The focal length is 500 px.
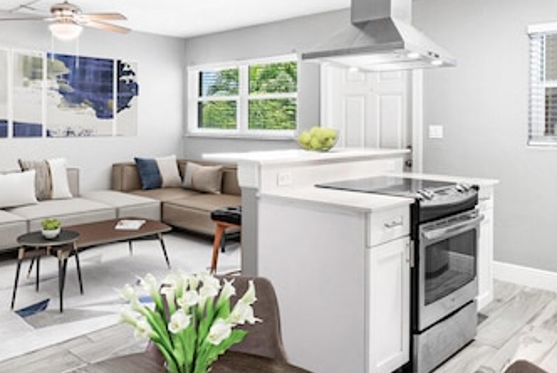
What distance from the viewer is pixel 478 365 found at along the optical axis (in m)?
3.06

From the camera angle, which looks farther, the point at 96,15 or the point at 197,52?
the point at 197,52

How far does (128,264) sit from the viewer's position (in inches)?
178

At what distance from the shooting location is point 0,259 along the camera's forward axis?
4.56 meters

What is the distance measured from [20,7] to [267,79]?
9.89 ft

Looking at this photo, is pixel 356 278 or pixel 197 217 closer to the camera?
pixel 356 278

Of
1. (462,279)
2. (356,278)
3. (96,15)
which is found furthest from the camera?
(96,15)

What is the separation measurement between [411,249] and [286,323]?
0.76 metres

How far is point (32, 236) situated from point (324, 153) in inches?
88.6

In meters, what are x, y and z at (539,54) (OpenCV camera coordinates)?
(2.13, -1.11, 4.40)

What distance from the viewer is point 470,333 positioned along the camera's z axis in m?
3.32

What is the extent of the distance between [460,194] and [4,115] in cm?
464

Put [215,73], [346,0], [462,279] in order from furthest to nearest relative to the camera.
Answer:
[215,73], [346,0], [462,279]

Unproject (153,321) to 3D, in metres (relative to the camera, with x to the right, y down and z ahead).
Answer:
(-0.23, 0.24, 0.91)

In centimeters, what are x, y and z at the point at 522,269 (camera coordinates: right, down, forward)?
(200, 66, 462)

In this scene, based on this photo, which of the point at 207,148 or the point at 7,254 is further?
the point at 207,148

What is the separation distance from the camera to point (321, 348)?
2665mm

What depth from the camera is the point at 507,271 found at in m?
4.70

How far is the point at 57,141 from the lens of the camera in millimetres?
5673

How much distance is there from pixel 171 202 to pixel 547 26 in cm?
390

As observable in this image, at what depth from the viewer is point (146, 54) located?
21.3ft

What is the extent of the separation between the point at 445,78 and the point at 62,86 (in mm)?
4192

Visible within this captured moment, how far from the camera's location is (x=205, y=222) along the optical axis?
5245 mm
